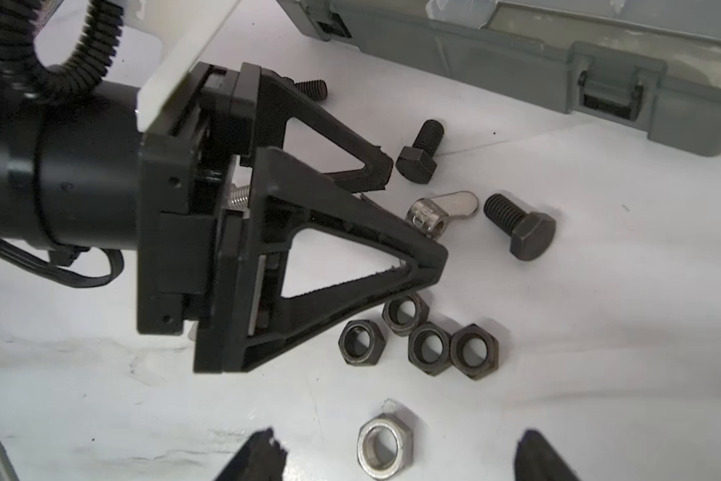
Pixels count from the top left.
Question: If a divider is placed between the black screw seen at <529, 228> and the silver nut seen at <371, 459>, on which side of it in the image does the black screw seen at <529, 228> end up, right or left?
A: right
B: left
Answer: A

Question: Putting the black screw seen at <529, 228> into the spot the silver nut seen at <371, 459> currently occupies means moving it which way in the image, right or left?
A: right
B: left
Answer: B

